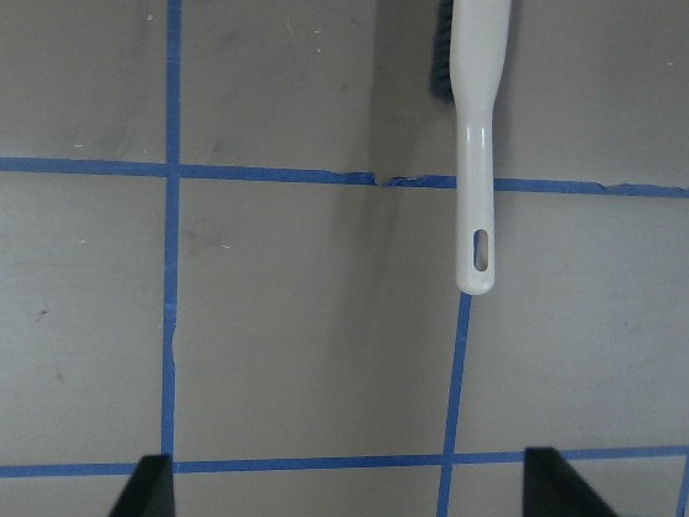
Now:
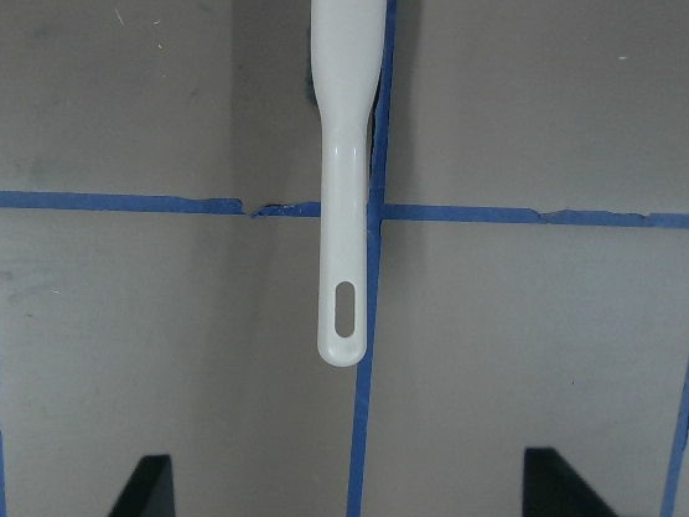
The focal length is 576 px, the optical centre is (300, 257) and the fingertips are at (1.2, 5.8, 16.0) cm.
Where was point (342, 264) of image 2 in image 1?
[478, 216]
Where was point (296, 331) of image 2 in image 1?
[413, 280]
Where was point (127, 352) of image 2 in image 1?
[278, 297]
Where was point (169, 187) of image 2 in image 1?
[319, 163]
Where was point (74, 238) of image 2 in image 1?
[243, 203]
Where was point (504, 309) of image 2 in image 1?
[574, 263]
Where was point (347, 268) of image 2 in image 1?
[482, 219]
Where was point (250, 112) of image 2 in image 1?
[385, 103]
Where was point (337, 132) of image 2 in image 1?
[470, 115]
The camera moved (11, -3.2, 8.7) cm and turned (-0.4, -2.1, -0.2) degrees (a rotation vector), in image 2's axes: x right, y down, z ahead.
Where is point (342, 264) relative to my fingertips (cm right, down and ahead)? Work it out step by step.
In image 1: (478, 216)
Lens distortion: small
Without the rotation = (478, 216) rotated by (0.4, 2.1, 0.2) degrees = (502, 212)
Parallax in x = 502 - 342 = 160 px
Pixels from centre = 502 - 300 = 202 px
Depth = (focal length * move right - pixels from centre * move ahead) / parallax = (576 * 11 - 202 * 8.7) / 160 = (6336 - 1757.4) / 160 = 4578.6 / 160 = 28.6 cm
Right of the camera = (x - centre x) * depth / focal length = (342 - 300) * 28.6 / 576 = 2.1 cm
Down from the camera = (y - centre y) * depth / focal length = (264 - 257) * 28.6 / 576 = 0.3 cm
Offset = (right, down, depth) - fingertips = (2.1, 0.3, 28.6) - (1.2, 5.8, 16.0) = (0.9, -5.5, 12.6) cm
Between the fingers? no
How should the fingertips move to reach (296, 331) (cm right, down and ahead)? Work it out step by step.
In image 1: (413, 280)
Lens distortion: small
Without the rotation = (413, 280) rotated by (0.4, 2.1, 0.2) degrees = (435, 277)
Parallax in x = 435 - 296 = 139 px
Pixels from centre = 435 - 300 = 135 px
Depth = (focal length * move right - pixels from centre * move ahead) / parallax = (576 * 11 - 135 * 8.7) / 139 = (6336 - 1174.5) / 139 = 5161.5 / 139 = 37.1 cm
Right of the camera = (x - centre x) * depth / focal length = (296 - 300) * 37.1 / 576 = -0.3 cm
Down from the camera = (y - centre y) * depth / focal length = (331 - 257) * 37.1 / 576 = 4.8 cm
Offset = (right, down, depth) - fingertips = (-0.3, 4.8, 37.1) - (1.2, 5.8, 16.0) = (-1.5, -1.0, 21.1) cm
Between the fingers? no
